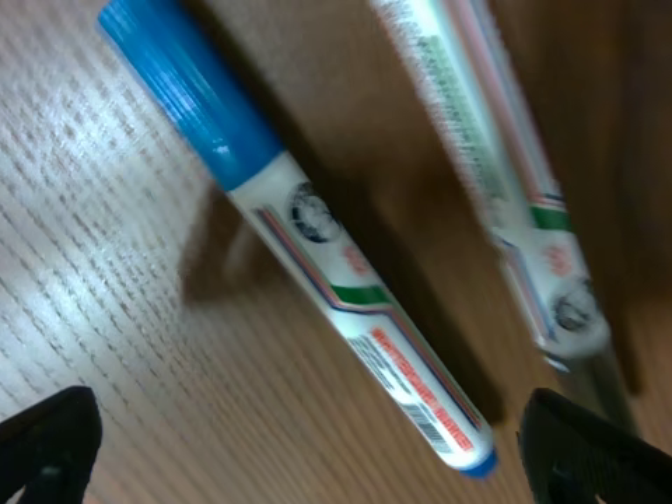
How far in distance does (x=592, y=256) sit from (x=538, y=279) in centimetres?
2.4

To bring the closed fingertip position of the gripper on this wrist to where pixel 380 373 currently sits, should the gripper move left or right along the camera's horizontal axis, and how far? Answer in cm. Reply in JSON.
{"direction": "right", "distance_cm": 1.8}

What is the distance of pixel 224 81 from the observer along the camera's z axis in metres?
0.084

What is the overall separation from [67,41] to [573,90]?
10.4 centimetres

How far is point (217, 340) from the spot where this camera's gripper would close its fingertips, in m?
0.037

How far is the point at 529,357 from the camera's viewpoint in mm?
125

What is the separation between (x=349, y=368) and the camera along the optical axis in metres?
0.126

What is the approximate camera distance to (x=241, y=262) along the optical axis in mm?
111

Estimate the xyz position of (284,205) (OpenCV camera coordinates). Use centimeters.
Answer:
(-1.0, -0.9, 9.1)

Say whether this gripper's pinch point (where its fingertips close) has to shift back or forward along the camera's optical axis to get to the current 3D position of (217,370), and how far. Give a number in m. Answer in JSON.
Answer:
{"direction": "forward", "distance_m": 0.030}

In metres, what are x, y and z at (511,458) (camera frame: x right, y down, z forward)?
(0.054, 0.063, 0.142)

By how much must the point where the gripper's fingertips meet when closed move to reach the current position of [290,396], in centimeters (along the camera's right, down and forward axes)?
(-0.6, 0.7, 3.4)

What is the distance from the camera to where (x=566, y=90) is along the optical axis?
0.097 metres

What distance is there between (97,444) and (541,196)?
10.5 centimetres

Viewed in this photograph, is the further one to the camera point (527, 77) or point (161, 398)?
point (161, 398)

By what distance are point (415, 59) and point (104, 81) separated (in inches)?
2.50

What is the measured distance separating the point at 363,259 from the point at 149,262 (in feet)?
0.174

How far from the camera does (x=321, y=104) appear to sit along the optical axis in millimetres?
96

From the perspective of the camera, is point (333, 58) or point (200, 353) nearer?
point (333, 58)

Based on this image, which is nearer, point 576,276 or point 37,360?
point 576,276

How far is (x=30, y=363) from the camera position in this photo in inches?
4.79

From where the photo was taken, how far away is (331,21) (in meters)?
0.089

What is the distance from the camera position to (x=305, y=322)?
11.9 centimetres

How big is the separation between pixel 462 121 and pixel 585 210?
0.042 meters

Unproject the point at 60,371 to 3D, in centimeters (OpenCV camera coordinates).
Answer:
(-7.8, 3.4, 12.3)
